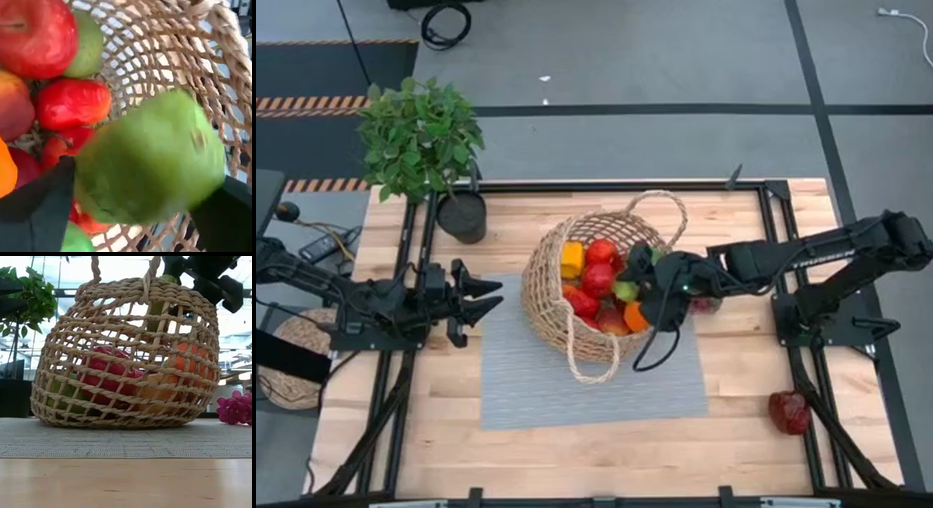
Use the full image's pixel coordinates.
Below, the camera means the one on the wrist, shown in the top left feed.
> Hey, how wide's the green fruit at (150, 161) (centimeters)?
3.8 centimeters
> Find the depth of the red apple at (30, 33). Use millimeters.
167 millimeters
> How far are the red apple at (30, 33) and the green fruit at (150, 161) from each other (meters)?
0.141 meters
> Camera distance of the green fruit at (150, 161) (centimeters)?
7.4 centimeters
